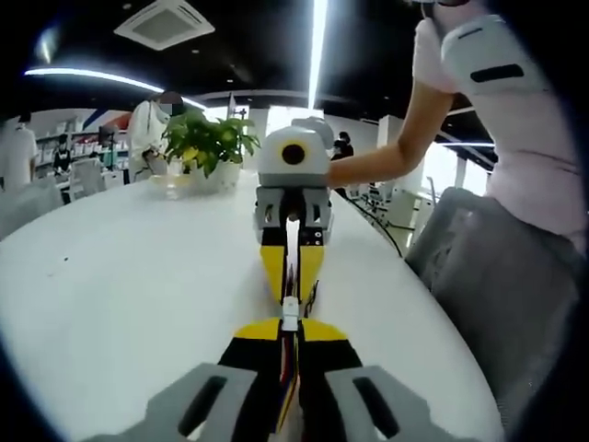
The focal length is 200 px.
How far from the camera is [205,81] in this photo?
3.281m

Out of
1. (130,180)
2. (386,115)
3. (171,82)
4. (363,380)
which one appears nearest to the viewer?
(363,380)

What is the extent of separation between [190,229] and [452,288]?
484 millimetres

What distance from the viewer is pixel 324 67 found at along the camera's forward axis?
107.86 inches

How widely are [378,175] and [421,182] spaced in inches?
188.95

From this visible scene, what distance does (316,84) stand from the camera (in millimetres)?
3378

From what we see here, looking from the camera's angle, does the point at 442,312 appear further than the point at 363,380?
Yes

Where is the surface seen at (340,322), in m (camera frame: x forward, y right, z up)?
(0.180, 0.047, -0.097)

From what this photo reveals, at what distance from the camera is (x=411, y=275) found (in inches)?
10.89

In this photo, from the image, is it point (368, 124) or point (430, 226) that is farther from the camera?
point (368, 124)

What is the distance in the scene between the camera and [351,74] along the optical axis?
2.798 metres

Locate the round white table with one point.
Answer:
(110,276)

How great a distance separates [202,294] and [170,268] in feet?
0.247

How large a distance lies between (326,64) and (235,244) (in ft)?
12.880

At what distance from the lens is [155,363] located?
96 millimetres

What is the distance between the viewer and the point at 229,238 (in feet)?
1.122

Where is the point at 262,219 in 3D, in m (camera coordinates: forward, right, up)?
(0.188, -0.031, 0.009)

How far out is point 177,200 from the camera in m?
0.561
